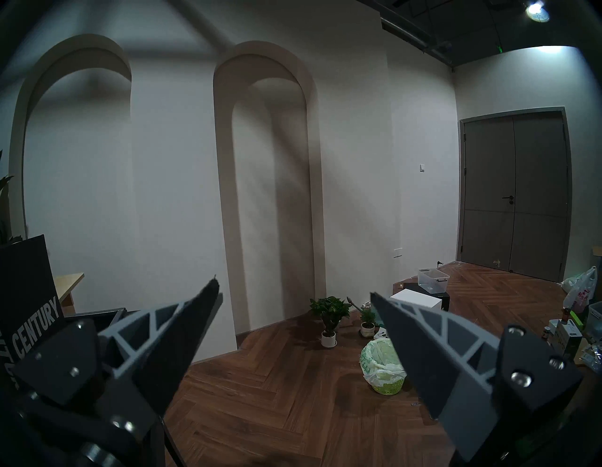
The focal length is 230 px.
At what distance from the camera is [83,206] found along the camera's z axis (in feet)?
3.986

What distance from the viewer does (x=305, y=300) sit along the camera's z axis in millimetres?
2074

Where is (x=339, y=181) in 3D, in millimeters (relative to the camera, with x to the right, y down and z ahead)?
(343, -428, 1872)

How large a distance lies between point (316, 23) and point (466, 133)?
9.023 ft

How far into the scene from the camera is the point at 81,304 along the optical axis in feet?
4.081

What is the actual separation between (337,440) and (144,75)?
7.051 feet

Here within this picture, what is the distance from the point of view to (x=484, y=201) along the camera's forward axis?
2923mm

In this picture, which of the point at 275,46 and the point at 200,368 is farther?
the point at 275,46

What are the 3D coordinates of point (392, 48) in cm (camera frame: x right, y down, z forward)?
(111.1, -218.0, 233.6)

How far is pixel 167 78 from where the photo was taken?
3.964 ft

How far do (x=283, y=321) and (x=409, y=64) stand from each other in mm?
3273

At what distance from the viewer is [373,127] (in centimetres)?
199.9

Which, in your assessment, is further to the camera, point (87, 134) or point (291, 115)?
point (291, 115)

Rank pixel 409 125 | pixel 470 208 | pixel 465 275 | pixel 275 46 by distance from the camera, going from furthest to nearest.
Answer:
pixel 470 208, pixel 465 275, pixel 409 125, pixel 275 46

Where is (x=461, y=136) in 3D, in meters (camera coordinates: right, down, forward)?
(2.456, -1.471, 3.102)

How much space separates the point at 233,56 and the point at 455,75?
3.486 m

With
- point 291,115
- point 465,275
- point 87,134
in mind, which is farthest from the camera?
point 465,275

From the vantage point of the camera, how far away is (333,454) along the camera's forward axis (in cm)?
80.9

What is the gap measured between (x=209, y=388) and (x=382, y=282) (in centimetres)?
174.2

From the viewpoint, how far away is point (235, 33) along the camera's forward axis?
1.352m

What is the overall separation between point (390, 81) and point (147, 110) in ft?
8.054

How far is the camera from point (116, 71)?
1.184 metres

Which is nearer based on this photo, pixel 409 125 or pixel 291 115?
pixel 291 115
